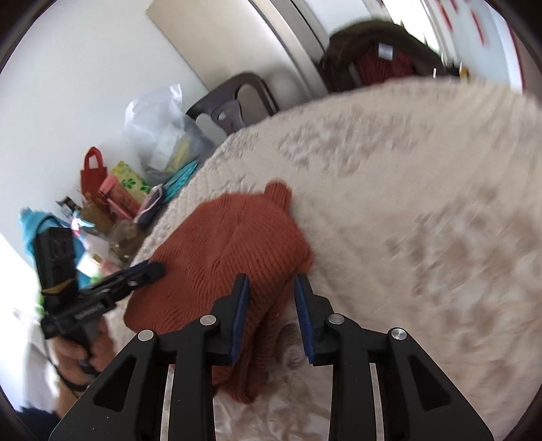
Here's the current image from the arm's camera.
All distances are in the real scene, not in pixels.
Input: How far is it from the spot at pixel (x=154, y=265) over to the spot at pixel (x=398, y=158)?
Output: 28.4 cm
Input: Say how much deeper the spot at pixel (x=129, y=140) sits than the spot at pixel (x=118, y=282).
Output: 47.4 cm
Input: does the spot at pixel (x=350, y=278) exceed 30 cm in distance from the camera
Yes or no?
Output: no
Input: Find the depth of the spot at pixel (x=334, y=81).
Output: 80.5 cm
Input: Check if the spot at pixel (x=398, y=158) is closer to camera than the spot at pixel (x=397, y=224). Yes or no?
Output: no
